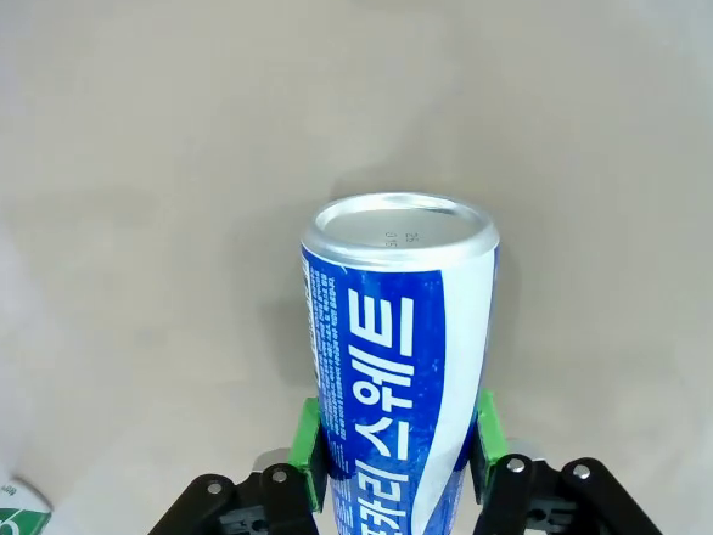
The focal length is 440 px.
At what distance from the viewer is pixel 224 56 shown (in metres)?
0.127

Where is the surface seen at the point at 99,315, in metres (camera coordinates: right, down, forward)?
(-0.118, 0.021, 0.176)

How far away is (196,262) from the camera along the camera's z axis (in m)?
0.159

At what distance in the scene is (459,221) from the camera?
10.6 centimetres

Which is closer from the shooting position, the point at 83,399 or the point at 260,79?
the point at 260,79

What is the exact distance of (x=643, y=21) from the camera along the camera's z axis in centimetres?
10.5

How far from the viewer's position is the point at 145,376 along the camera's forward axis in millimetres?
187

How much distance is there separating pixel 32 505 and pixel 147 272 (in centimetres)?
30.5

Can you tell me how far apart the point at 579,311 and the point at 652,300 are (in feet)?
0.107

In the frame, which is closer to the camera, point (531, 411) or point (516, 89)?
point (516, 89)

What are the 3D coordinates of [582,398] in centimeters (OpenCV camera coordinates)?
(9.8, 5.6, 16.6)

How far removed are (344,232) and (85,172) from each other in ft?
0.388

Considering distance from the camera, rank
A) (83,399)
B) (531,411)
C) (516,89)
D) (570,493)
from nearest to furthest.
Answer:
1. (570,493)
2. (516,89)
3. (531,411)
4. (83,399)

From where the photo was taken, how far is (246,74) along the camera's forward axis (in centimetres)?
12.9

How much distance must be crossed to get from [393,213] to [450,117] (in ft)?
0.132

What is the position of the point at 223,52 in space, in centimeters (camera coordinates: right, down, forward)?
(-4.4, -7.0, 12.7)

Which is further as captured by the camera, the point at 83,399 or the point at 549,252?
the point at 83,399

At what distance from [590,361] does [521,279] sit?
0.170 feet

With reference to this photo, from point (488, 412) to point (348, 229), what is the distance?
68 mm

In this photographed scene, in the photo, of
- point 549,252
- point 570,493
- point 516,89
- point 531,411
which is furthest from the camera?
point 531,411

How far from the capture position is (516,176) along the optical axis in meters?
0.133

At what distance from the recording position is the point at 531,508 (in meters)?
0.089

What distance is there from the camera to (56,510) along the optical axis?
27.9 cm
